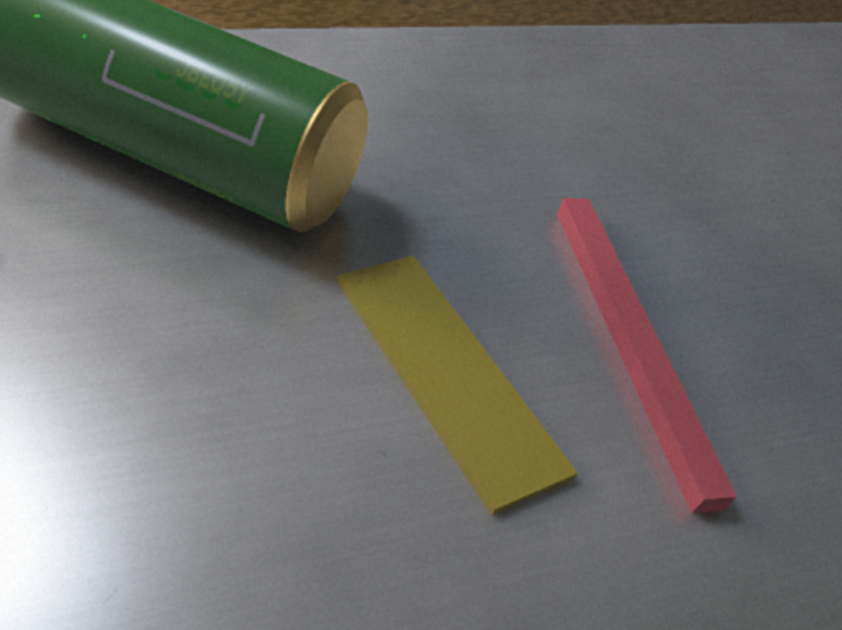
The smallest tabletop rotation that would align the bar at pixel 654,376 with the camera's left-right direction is 79 deg.
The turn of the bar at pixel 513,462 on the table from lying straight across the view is 60 deg.
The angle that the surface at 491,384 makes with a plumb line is 90 deg.
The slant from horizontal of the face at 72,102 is 89 deg.
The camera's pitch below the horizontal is 45 deg.
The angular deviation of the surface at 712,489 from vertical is 89 deg.
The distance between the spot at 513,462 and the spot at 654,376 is 6.1 centimeters.
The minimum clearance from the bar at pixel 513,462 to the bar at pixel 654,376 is 3.3 centimeters.
